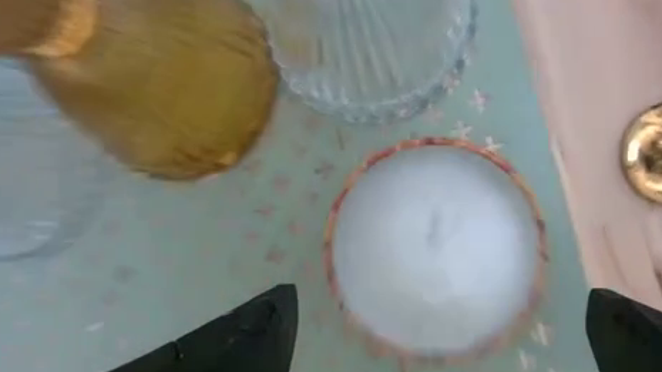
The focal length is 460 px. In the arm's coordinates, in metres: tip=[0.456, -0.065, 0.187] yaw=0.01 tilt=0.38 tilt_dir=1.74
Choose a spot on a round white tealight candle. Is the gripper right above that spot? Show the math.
Round white tealight candle: pixel (434, 248)
Where the gripper would land: (444, 299)
Gap right in the picture ~ -0.003 m
Gap up in the picture ~ 0.013 m
Picture right, in the arm's axes = (cos(yaw), sin(yaw)) = (cos(0.01), sin(0.01)) = (1.000, 0.010)
Picture up, in the arm's axes = (-sin(yaw), cos(yaw)) = (-0.010, 1.000)
Move = gap right * picture right + gap up * picture up = -0.003 * (1.000, 0.010) + 0.013 * (-0.010, 1.000) = (-0.003, 0.013) m
New position = tip + move = (0.456, -0.065) + (-0.003, 0.013) = (0.453, -0.052) m
Length of the move = sqrt((-0.003)**2 + 0.013**2) = 0.013 m
Lined up (within 0.02 m)? 0.013 < 0.02, so yes
